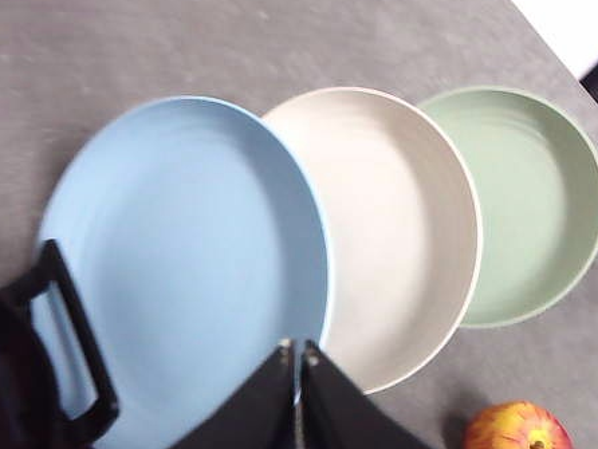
<question>Give me the range from the camera to the blue plate at (188,267). Use cm.</question>
<answer>Around 34.9 cm.</answer>
<question>Find the distance between pixel (558,60) and the camera. Use cm.</question>
<answer>The camera is 100.3 cm from pixel (558,60).</answer>
<question>Is pixel (583,365) farther from the camera than pixel (110,231), or is it the other way around?</question>
<answer>Pixel (583,365), I'd say.</answer>
<question>What's the camera depth reading for pixel (140,318), in cm?</question>
<answer>Maybe 35.7 cm.</answer>
<question>Give an estimate of the distance between the blue plate at (188,267) and pixel (583,365). Use cm.</question>
<answer>43.7 cm</answer>
<question>What's the depth of pixel (272,369) in this frame, in cm?</question>
<answer>The camera is 11.3 cm from pixel (272,369).</answer>
<question>How far is pixel (337,268) from where the picture was taken, in cm?</question>
<answer>Looks like 40.6 cm.</answer>
